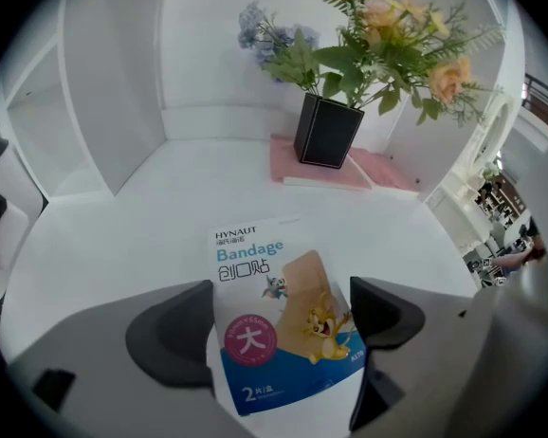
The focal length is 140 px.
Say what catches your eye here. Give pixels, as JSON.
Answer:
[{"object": "small bandage box", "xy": [281, 331]}]

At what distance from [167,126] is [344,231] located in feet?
1.499

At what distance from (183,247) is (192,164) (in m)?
0.176

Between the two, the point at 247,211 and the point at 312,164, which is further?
the point at 312,164

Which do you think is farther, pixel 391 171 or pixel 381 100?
pixel 391 171

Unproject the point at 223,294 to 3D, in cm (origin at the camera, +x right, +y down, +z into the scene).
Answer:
(-3.4, 5.1, 8.8)

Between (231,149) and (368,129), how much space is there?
409 mm

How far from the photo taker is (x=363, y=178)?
0.263 metres

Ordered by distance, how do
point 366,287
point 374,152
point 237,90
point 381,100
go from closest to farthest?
point 366,287
point 381,100
point 237,90
point 374,152

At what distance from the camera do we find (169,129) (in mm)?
284

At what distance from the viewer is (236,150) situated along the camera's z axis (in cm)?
29.1

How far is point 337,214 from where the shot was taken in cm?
20.2

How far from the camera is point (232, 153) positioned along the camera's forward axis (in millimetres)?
282

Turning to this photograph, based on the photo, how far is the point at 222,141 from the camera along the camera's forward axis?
12.41 inches

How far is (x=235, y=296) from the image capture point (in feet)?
0.285

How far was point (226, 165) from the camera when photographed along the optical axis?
24.9 cm

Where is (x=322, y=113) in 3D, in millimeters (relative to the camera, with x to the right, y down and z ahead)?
(73, -163, 180)

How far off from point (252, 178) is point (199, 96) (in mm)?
260
